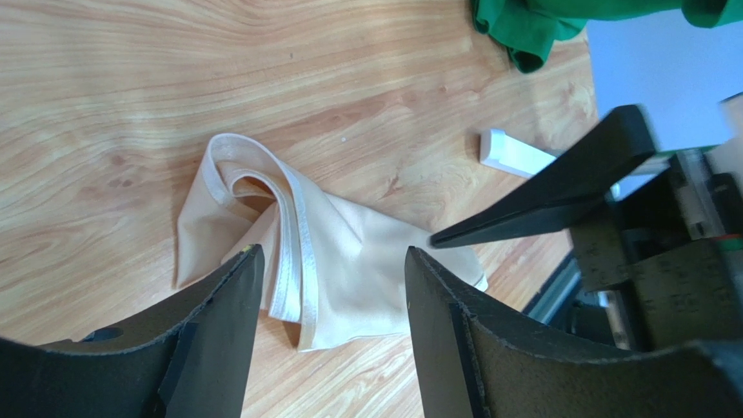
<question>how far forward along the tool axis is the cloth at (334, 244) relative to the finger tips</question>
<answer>It's 60 mm.</answer>
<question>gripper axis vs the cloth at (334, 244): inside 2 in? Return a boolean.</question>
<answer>False</answer>
